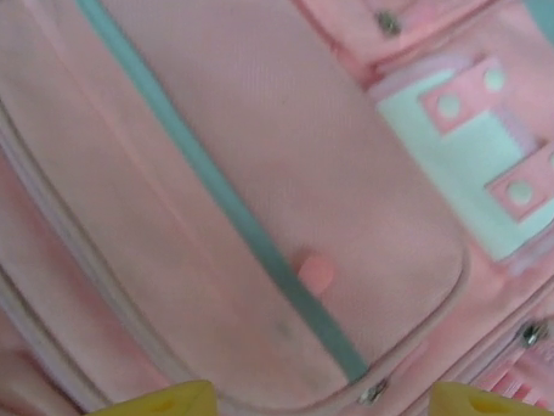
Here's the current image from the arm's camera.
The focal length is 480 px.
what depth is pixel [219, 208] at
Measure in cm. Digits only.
19.3
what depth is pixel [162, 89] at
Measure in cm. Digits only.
21.0
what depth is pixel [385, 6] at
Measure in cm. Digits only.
26.0
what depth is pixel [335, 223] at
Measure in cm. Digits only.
20.9
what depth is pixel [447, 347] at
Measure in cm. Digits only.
20.8
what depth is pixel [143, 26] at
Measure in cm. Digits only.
21.8
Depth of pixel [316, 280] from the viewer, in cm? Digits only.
19.3
